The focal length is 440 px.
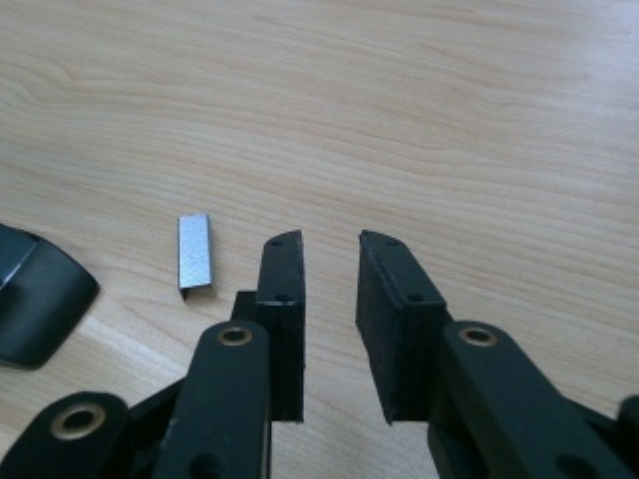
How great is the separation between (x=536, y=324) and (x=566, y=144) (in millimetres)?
108

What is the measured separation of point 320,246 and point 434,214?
0.053m

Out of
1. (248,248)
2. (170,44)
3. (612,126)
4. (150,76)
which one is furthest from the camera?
(170,44)

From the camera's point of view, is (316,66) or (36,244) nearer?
(36,244)

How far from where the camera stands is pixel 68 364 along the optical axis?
0.146m

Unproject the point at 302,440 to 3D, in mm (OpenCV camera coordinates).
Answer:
(-5, 62, 134)

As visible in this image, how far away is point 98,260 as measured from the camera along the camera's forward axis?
17.3cm

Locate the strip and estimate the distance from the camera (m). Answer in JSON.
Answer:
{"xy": [194, 252], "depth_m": 0.165}

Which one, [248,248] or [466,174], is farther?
[466,174]

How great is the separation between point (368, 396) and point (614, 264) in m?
0.114

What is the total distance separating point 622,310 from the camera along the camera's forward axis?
16.5 centimetres

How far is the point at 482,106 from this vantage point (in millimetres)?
239

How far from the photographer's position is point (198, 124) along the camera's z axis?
0.228 m

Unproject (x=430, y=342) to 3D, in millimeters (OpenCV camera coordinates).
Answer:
(19, 18, 77)

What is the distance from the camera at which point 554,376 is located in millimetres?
149

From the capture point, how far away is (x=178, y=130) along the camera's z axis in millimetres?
224

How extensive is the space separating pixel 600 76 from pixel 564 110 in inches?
1.76

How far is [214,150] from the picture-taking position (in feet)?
0.706
